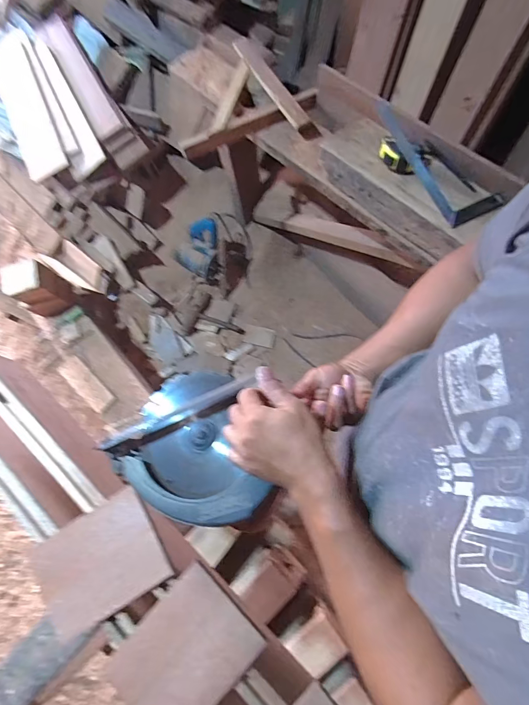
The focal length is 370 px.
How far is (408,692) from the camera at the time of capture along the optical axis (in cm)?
29.6

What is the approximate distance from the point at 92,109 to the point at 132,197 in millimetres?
307

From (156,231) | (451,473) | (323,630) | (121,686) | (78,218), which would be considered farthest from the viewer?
(156,231)

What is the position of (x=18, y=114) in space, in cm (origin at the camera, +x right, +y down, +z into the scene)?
(-89.5, -86.7, 133.1)

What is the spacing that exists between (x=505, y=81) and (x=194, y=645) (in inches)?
49.25

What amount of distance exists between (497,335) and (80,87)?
1664 millimetres

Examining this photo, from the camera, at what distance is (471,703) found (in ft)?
0.897

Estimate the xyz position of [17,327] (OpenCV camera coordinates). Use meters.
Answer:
(-1.091, -0.112, 1.626)

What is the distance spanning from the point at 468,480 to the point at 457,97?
1.042 m

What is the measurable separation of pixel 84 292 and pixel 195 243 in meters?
0.456

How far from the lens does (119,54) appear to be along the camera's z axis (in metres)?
1.393

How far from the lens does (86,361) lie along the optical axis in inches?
48.28

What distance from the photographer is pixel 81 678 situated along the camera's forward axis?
1.265m

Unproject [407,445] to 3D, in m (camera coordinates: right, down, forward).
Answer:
(0.131, 0.085, 0.334)

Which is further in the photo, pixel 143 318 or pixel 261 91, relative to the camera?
pixel 143 318

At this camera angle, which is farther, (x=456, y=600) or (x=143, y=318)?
(x=143, y=318)

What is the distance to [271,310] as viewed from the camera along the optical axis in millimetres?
1554

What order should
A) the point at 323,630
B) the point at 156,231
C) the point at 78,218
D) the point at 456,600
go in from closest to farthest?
the point at 456,600 < the point at 323,630 < the point at 78,218 < the point at 156,231

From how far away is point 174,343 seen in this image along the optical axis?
150.7 cm

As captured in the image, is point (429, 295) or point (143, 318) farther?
point (143, 318)

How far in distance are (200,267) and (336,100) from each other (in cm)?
81.0

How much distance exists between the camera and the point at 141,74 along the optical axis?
1421 millimetres

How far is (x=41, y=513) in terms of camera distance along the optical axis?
0.558 meters
